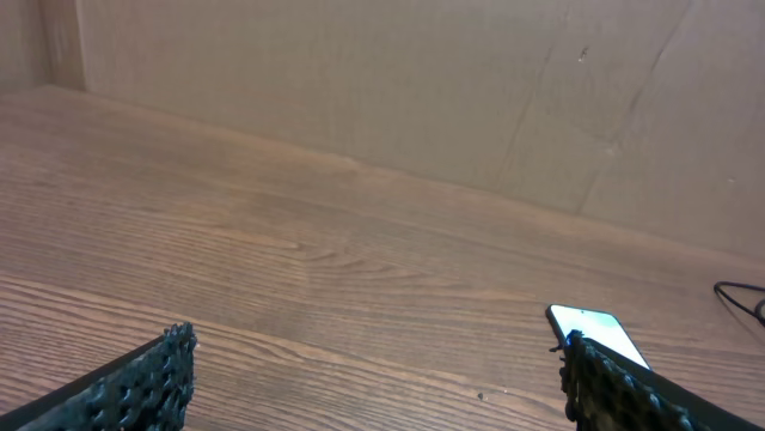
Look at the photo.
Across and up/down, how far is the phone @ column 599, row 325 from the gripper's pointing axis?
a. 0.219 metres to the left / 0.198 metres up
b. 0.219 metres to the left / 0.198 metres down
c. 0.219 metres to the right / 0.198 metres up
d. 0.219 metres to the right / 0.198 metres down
d. 0.219 metres to the right / 0.198 metres down

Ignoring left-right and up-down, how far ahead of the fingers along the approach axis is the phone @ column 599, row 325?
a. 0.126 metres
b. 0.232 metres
b. 0.232 metres

